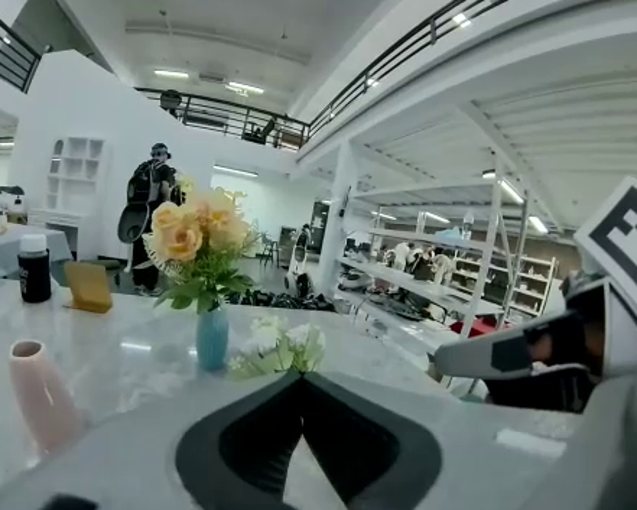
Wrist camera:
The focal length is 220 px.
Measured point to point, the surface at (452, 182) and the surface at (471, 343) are 5.8 ft apart.
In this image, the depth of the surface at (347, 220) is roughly 9.8 ft.
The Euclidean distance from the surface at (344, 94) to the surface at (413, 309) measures 12.8 ft.
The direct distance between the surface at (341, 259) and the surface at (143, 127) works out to 11.8 ft.
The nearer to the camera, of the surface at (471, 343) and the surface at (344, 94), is the surface at (471, 343).
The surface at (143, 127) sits 8.2 ft from the camera.
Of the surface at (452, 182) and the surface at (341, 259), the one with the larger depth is the surface at (341, 259).
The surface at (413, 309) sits 7.0 ft from the camera.
